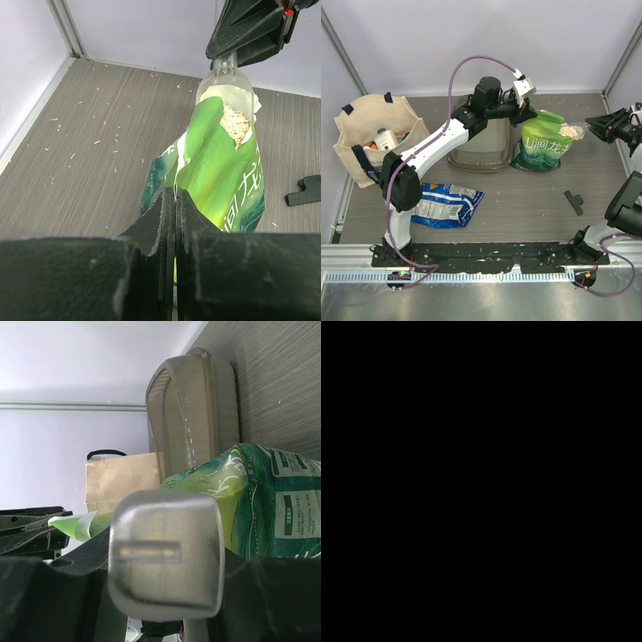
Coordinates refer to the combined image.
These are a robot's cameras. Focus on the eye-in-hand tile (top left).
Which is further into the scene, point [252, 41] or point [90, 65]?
Point [90, 65].
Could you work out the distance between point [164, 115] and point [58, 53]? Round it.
~32 cm.
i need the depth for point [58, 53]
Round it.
~65 cm.
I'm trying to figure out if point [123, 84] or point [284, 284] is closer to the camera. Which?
Point [284, 284].
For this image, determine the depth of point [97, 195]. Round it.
~47 cm.
